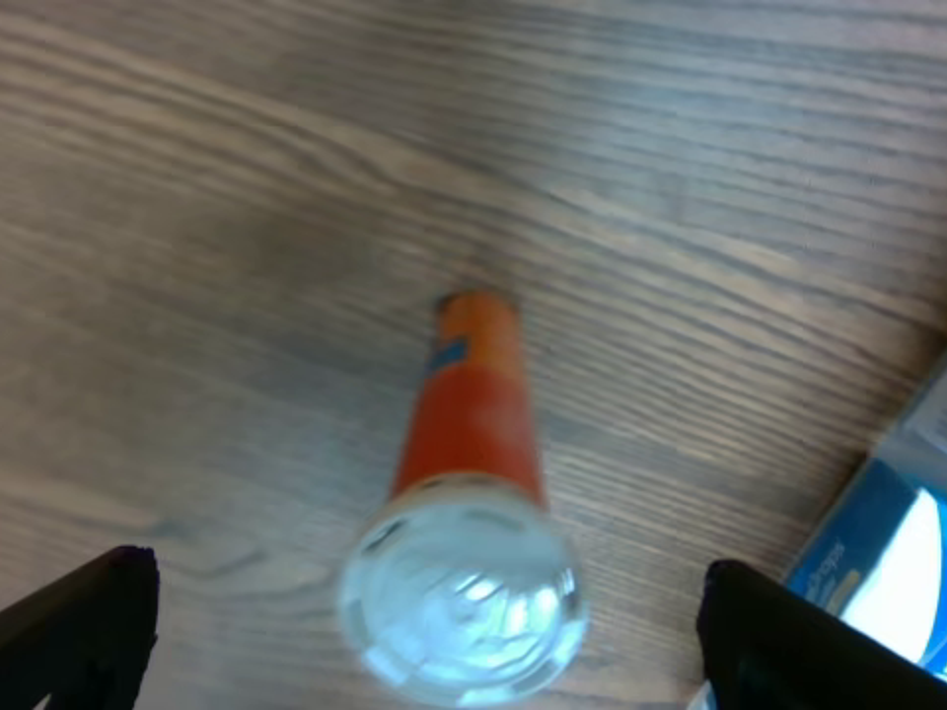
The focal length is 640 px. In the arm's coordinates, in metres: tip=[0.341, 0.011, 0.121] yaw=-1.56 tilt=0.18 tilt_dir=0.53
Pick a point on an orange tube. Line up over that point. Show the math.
Orange tube: pixel (466, 403)
Going straight down, the gripper lands at: (421, 584)
Offset right in the picture ≈ 0.005 m
Offset up in the picture ≈ 0.015 m
Picture right, in the arm's axes = (cos(yaw), sin(yaw)) = (cos(-1.56), sin(-1.56)) = (0.011, -1.000)
Picture up, in the arm's axes = (-sin(yaw), cos(yaw)) = (1.000, 0.011)
Move = offset right × picture right + offset up × picture up = 0.005 × (0.011, -1.000) + 0.015 × (1.000, 0.011) = (0.015, -0.005) m
New position = tip + move = (0.341, 0.011) + (0.015, -0.005) = (0.356, 0.006) m
Distance to move = √(0.015² + (-0.005)²) = 0.016 m
Lined up before moving (within 0.02 m)? 0.016 < 0.02, so yes
